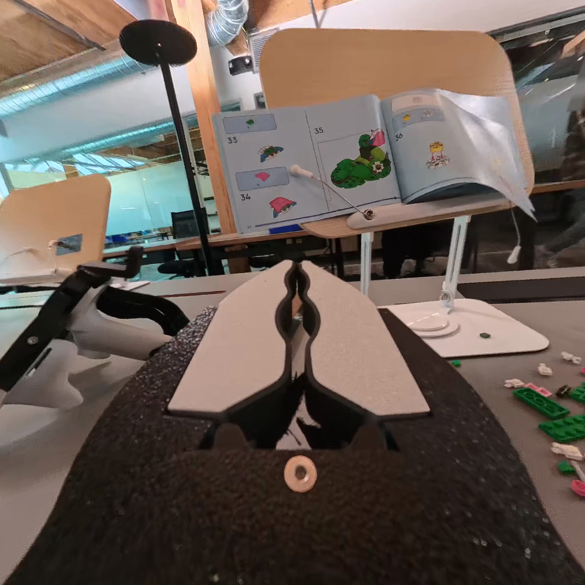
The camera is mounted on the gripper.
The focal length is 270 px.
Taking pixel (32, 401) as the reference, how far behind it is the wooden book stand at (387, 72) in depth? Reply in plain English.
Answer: Around 0.10 metres deeper.
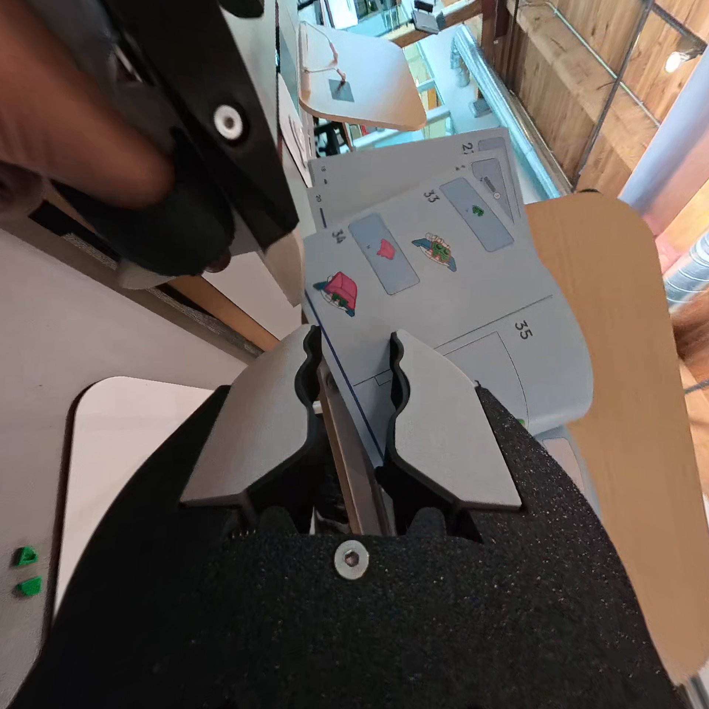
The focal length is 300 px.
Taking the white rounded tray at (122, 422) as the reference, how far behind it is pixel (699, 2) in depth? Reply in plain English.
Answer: Around 2.01 metres deeper.
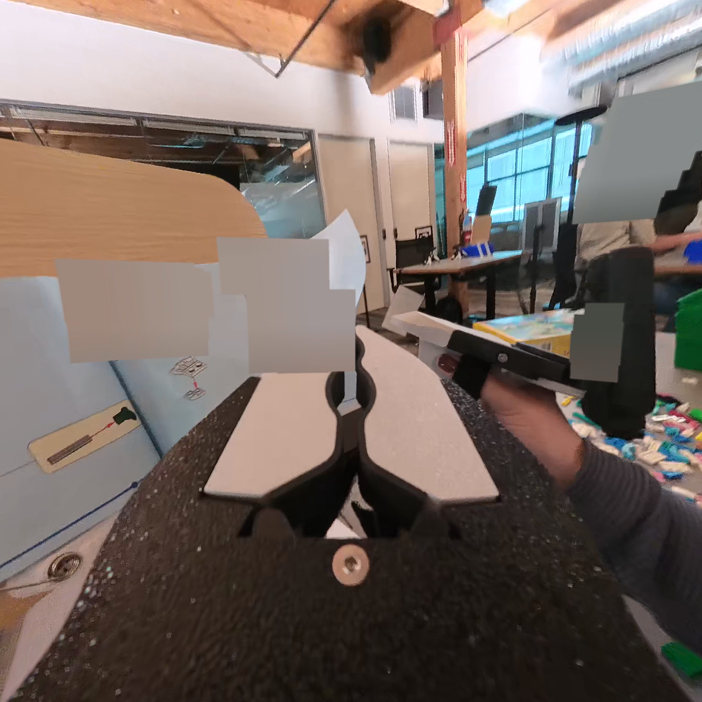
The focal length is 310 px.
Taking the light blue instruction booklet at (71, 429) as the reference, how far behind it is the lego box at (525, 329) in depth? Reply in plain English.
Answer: Around 0.57 metres deeper.
